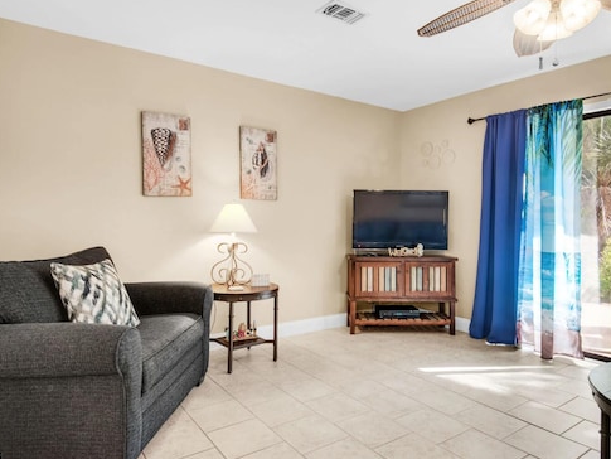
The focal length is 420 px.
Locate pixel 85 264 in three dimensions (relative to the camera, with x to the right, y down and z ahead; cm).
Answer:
(-133, 21, 259)

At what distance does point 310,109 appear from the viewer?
169 inches

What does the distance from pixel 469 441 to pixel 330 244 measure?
8.31 feet

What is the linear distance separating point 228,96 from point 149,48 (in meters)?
0.76

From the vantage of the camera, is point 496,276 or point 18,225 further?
point 496,276

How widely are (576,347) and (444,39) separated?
2643 mm

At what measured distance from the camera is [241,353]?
12.0 feet

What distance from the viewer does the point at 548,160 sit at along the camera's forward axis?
3536 mm

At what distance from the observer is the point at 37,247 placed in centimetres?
289

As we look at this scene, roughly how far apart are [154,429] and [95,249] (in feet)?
4.19

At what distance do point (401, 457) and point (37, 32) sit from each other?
3.45 m

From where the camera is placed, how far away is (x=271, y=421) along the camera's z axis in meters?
2.43

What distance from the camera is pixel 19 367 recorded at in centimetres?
172

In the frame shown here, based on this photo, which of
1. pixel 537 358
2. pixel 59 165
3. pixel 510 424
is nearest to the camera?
pixel 510 424

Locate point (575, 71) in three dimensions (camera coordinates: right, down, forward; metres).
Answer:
(2.26, -1.33, 3.45)

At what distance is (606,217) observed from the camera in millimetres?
3382

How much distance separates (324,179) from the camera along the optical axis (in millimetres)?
4418

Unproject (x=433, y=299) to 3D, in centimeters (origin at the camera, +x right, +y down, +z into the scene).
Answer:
(128, 69, 419)

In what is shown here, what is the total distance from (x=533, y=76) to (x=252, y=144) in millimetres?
2637

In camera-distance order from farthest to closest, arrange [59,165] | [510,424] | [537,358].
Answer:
[537,358], [59,165], [510,424]

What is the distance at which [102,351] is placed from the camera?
1741 millimetres

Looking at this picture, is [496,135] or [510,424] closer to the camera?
[510,424]

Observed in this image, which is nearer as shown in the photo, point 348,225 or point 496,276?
point 496,276
